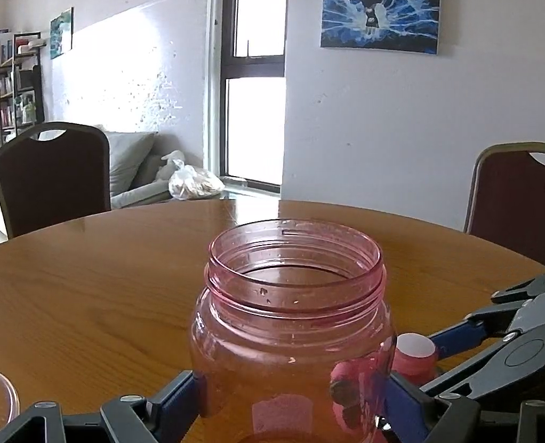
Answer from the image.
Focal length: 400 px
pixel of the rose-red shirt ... not visible
the surface at (382, 153) distance to camera ... 54.1 in
the round wooden table @ (75, 294) observed depth ... 15.1 in
the surface at (174, 300) depth ... 14.9 in
